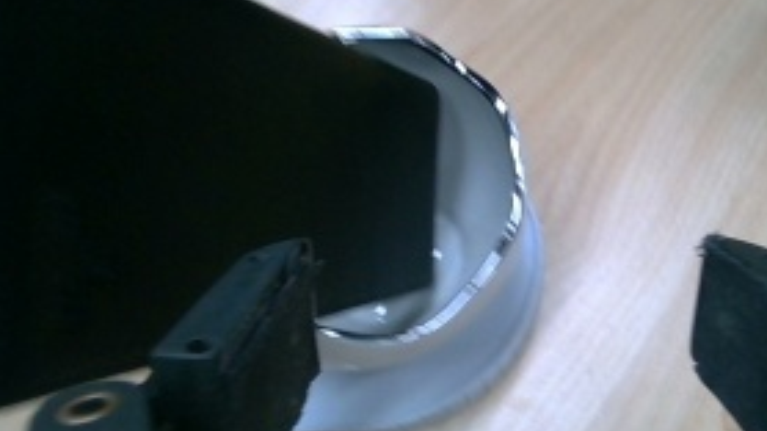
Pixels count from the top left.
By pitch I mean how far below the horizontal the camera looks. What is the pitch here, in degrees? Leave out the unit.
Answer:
54
